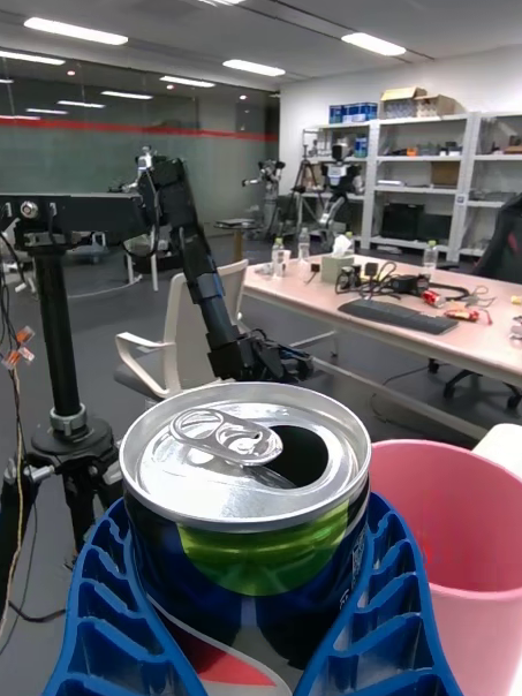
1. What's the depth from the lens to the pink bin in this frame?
0.40 metres
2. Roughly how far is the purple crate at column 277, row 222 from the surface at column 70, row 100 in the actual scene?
I don't see any purple crate in this image.
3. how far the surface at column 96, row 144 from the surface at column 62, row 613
6.50 metres
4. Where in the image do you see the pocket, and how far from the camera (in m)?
I can't answer that: there isn't a pocket in the photo.
